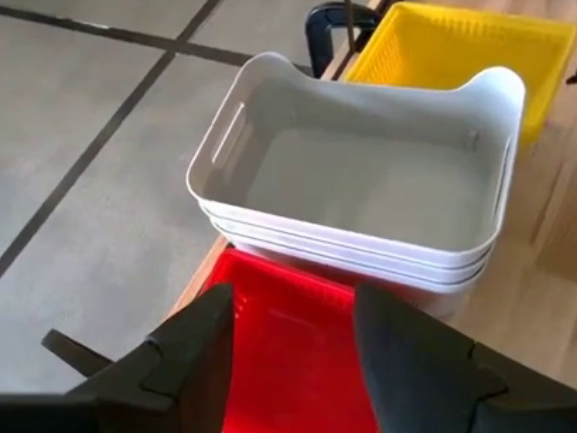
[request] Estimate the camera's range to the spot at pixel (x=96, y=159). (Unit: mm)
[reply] 1799 millimetres
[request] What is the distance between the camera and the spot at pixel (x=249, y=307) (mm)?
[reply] 382 millimetres
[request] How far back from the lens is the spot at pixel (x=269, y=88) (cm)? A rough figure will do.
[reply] 37 centimetres
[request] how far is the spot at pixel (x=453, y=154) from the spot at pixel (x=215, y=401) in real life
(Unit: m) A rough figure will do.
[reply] 0.34 metres
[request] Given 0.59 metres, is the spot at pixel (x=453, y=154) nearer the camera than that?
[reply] yes
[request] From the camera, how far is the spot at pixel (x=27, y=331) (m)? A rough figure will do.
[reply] 1.47 metres
